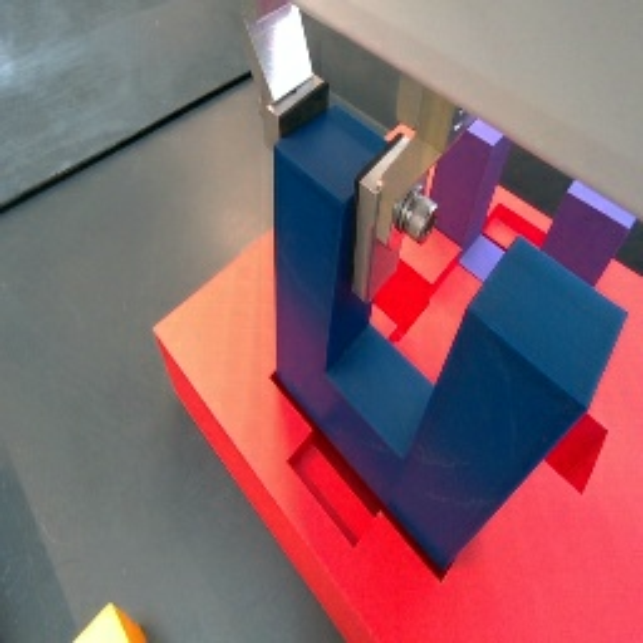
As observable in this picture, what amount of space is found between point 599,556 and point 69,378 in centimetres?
30.3

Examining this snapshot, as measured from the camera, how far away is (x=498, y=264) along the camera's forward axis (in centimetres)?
10.8

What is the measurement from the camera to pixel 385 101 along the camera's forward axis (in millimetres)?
402

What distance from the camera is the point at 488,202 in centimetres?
24.9

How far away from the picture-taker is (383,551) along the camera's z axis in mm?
161

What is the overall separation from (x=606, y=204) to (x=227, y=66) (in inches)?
15.37

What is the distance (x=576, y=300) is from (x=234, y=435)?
0.465 feet

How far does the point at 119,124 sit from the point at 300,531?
355 mm

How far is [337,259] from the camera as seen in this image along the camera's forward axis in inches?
5.09

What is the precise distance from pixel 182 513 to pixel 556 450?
0.697ft

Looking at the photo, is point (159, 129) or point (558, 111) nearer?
point (558, 111)

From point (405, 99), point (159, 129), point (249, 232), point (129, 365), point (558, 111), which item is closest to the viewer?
point (558, 111)

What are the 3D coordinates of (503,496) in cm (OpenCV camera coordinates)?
(5.9, 4.1, 12.1)

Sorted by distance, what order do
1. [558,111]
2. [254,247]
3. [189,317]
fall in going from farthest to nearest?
[254,247] > [189,317] > [558,111]

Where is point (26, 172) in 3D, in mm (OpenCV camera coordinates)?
(-254, -99, 342)

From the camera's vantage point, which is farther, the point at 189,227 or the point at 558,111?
the point at 189,227

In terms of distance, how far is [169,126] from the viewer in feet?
1.332

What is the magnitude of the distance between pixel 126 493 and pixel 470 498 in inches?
7.41

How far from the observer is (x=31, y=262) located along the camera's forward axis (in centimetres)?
31.0

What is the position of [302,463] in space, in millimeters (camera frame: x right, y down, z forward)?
(-6, 52, 189)

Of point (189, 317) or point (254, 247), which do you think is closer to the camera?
point (189, 317)

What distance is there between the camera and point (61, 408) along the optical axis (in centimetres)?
25.0

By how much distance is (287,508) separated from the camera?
0.169 metres
